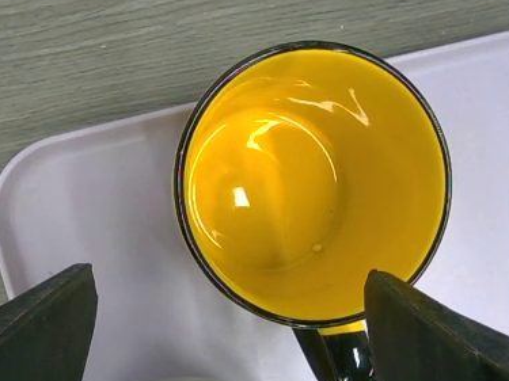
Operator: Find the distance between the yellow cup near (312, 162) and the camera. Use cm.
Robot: Approximately 23.9 centimeters
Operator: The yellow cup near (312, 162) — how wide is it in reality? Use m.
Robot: Approximately 0.088 meters
